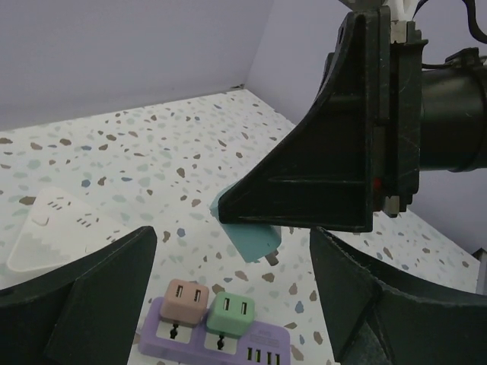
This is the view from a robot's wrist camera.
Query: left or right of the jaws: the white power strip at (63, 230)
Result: left
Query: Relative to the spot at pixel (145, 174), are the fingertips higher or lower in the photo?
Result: lower
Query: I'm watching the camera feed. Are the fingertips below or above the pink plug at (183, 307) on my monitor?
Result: above
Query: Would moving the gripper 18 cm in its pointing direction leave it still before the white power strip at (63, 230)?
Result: no
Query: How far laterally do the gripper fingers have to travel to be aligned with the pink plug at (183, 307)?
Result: left by 5.2 cm
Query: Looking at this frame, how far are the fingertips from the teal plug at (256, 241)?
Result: 3.5 cm
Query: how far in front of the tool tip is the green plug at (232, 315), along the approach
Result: 1.4 cm
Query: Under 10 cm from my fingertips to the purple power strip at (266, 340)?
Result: no
